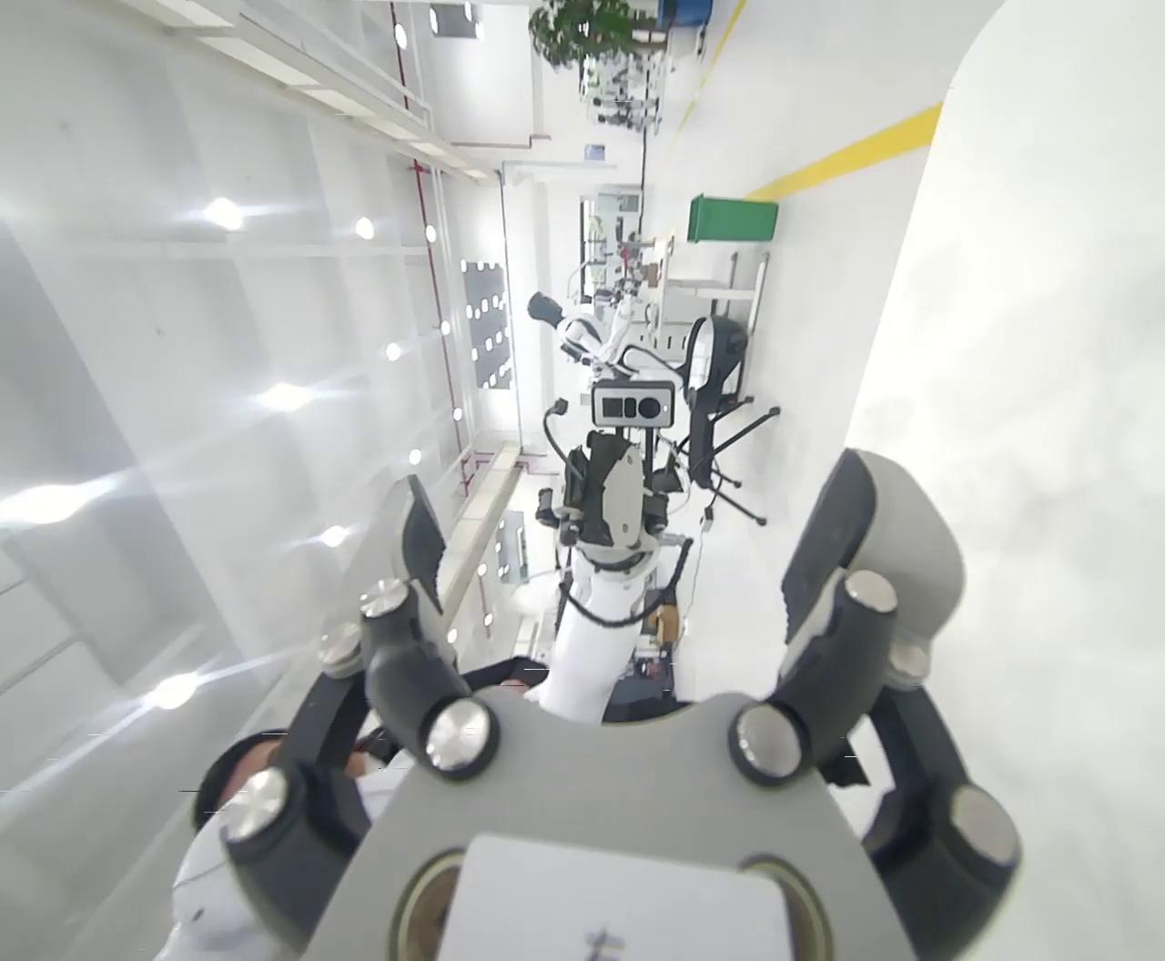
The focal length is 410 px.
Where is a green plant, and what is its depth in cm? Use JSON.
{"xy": [568, 31], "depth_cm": 417.7}
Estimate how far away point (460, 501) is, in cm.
741.4
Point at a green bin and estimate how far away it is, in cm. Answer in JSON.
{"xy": [714, 218], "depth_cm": 228.1}
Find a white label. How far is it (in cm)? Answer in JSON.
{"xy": [528, 899], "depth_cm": 4.3}
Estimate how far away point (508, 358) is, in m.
7.325
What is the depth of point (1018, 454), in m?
0.249
